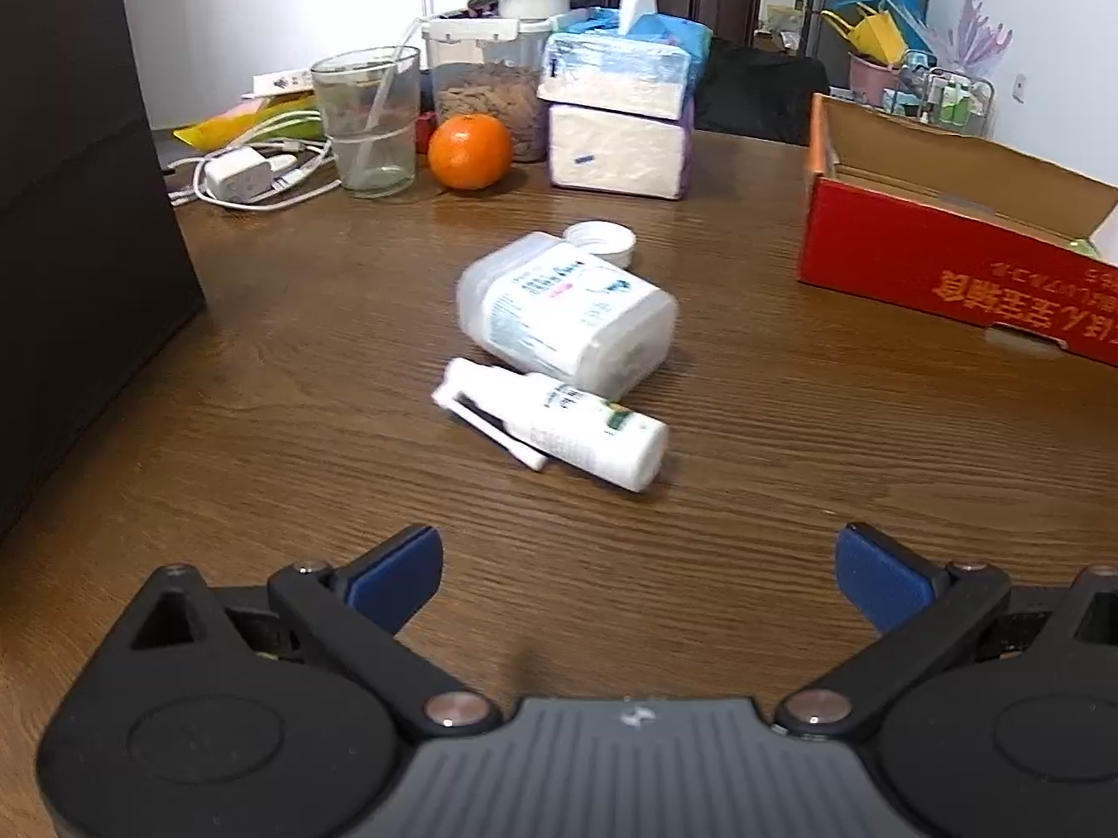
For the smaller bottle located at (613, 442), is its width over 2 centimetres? Yep
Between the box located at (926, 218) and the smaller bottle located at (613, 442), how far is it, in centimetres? 22.3 centimetres
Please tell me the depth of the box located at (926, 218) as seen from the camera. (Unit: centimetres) 31.3 centimetres
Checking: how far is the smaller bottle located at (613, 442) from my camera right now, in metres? 0.224 metres
